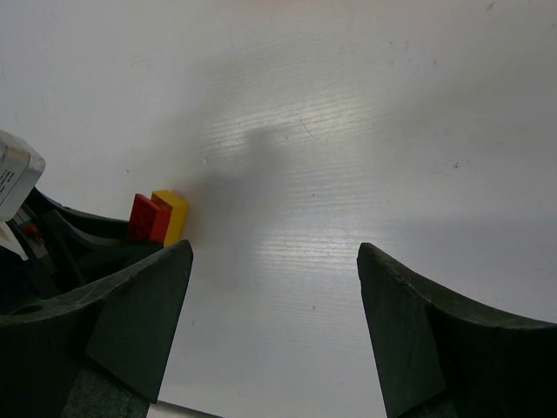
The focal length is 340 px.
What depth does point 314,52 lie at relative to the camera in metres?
0.256

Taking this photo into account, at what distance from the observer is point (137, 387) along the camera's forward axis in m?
0.099

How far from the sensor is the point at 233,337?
1.119 feet

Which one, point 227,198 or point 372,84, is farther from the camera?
point 227,198

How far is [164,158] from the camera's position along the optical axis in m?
0.340

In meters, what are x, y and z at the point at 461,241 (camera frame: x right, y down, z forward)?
(0.122, 0.024, 0.235)

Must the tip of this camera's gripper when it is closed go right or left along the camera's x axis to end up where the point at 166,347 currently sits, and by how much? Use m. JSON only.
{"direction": "left", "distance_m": 0.037}

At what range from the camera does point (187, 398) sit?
389 mm

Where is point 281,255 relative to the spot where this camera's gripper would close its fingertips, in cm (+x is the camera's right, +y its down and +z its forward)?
(0.2, 2.4, 15.1)

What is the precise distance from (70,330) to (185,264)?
0.076m

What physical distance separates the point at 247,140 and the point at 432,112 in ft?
0.483

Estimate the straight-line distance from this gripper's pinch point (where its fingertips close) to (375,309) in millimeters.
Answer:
51

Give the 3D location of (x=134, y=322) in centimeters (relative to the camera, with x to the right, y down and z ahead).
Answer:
(-4.3, 3.3, 9.7)

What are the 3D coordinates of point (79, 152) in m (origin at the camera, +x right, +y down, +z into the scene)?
(-0.241, -0.064, 0.398)

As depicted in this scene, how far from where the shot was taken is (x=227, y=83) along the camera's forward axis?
0.293 metres

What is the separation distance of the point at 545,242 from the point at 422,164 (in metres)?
0.089

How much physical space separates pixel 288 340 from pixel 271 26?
0.267m

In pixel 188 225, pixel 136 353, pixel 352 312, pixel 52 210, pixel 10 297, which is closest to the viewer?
pixel 136 353

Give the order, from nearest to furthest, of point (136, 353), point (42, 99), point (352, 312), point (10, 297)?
1. point (136, 353)
2. point (10, 297)
3. point (352, 312)
4. point (42, 99)

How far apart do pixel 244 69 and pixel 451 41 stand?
6.10 inches

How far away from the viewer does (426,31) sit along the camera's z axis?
0.728 ft

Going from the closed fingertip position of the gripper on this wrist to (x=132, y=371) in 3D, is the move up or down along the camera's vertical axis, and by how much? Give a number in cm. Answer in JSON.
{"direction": "down", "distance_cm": 2.8}

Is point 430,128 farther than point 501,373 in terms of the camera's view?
Yes

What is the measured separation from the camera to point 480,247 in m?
0.230

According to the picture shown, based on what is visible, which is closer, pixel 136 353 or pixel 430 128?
pixel 136 353

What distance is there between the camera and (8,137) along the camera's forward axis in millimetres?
183

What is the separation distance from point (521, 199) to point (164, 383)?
41.0 cm
